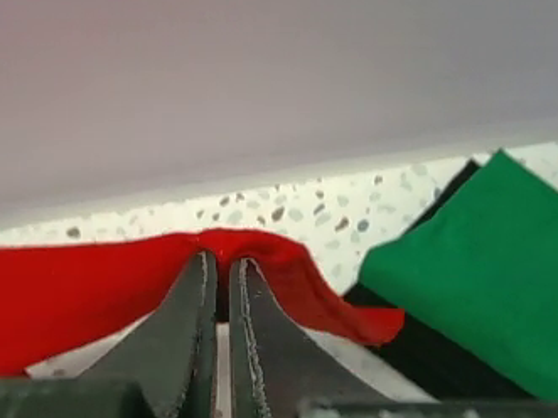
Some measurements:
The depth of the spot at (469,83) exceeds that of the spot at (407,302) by 152mm.
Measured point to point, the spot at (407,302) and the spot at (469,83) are 277mm apart.
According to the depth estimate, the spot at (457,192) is 633mm from the camera.
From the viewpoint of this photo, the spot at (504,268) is 562mm away.
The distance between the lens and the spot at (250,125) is 740mm.
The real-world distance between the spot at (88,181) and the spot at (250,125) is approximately 216mm.
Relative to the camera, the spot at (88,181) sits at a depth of 795mm.
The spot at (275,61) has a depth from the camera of 672mm.
